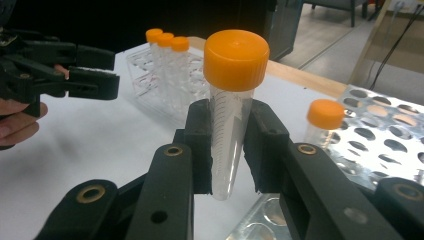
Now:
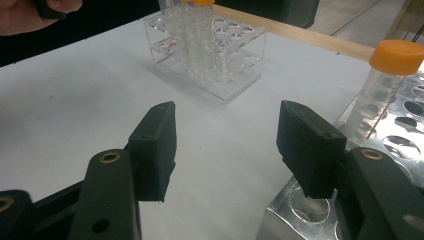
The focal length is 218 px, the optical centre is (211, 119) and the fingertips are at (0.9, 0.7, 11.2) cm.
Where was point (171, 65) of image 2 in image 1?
[151, 98]
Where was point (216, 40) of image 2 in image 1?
[192, 80]
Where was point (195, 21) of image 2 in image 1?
[172, 62]
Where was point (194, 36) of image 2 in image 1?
[171, 76]
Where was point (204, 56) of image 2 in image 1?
[181, 94]
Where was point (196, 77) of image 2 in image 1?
[174, 110]
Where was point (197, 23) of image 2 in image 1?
[174, 64]
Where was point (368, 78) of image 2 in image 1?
[307, 129]
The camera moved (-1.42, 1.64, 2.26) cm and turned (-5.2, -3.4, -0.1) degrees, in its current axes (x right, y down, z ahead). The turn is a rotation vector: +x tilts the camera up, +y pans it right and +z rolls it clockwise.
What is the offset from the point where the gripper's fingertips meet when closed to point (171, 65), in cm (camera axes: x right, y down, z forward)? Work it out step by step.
Same point in image 1: (151, 98)
Lens distortion: small
With the camera's turn undone = (151, 98) rotated by (5.2, 3.4, 0.1) degrees = (164, 78)
Disparity in y = 78 - 65 = 13 px
Pixels from centre = 78 - 119 = -41 px
Depth = (focal length · move down - pixels from centre · move ahead) / disparity = (218 · 1.64 - (-41) · 2.26) / 13 = (357.52 - (-92.66)) / 13 = 450.18 / 13 = 34.6 cm
Right of the camera = (x - centre x) · depth / focal length = (171 - 211) · 34.6 / 218 = -6.3 cm
Down from the camera = (y - centre y) · depth / focal length = (65 - 119) · 34.6 / 218 = -8.6 cm
From the fingertips = (right, down, depth) - fingertips = (-6.3, -8.6, 34.6) - (0.9, 0.7, 11.2) = (-7.2, -9.3, 23.4) cm
Between the fingers? no
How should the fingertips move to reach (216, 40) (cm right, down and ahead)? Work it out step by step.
Same point in image 1: (192, 80)
Lens distortion: small
With the camera's turn undone = (192, 80) rotated by (5.2, 3.4, 0.1) degrees = (205, 59)
Disparity in y = 59 - 40 = 19 px
Pixels from centre = 59 - 119 = -60 px
Depth = (focal length · move down - pixels from centre · move ahead) / disparity = (218 · 1.64 - (-60) · 2.26) / 19 = (357.52 - (-135.6)) / 19 = 493.12 / 19 = 26.0 cm
Right of the camera = (x - centre x) · depth / focal length = (216 - 211) · 26.0 / 218 = 0.6 cm
Down from the camera = (y - centre y) · depth / focal length = (40 - 119) · 26.0 / 218 = -9.4 cm
From the fingertips = (right, down, depth) - fingertips = (0.6, -9.4, 26.0) - (0.9, 0.7, 11.2) = (-0.3, -10.1, 14.8) cm
Between the fingers? no
